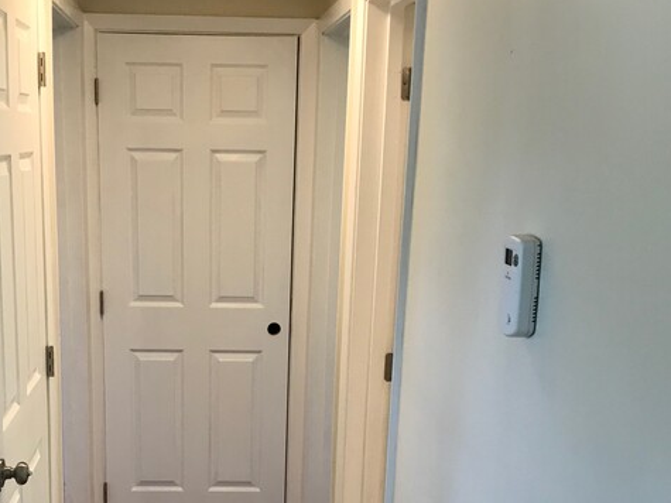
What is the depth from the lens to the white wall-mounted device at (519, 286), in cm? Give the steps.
Edges: (524, 234), (518, 338)
Real size across the view ≈ 13.1 cm
Size in the image = √((524 - 518)² + (338 - 234)²) = 104 px
Focal length ≈ 940 px
Distance from the camera = focal length · real size / size in the image = 940 · 13.1 / 104 = 118.4 cm
